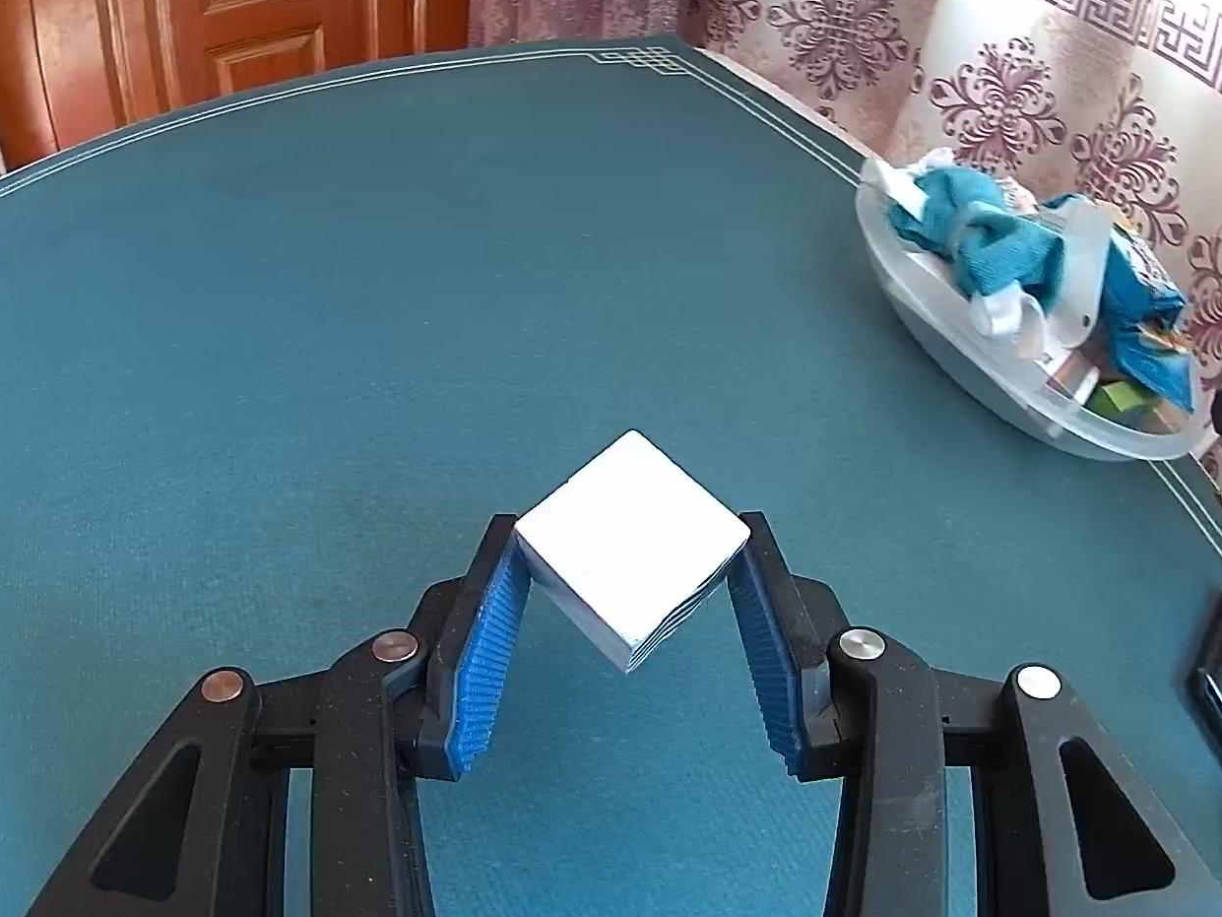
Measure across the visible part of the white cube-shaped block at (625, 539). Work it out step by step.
Real size ~ 3.1 cm
Opposite edges: (567, 481), (693, 607)
Size in pixels = sqrt((693 - 567)**2 + (607 - 481)**2) = 178 px
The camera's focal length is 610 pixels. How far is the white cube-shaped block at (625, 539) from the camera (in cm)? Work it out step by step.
Depth = focal length * real size / size in pixels = 610 * 3.1 / 178 = 10.6 cm
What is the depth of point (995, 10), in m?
0.291
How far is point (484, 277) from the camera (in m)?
0.244
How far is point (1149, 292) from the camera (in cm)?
19.6
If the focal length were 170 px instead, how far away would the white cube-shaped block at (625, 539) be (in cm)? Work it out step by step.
Depth = focal length * real size / size in pixels = 170 * 3.1 / 178 = 3.0 cm
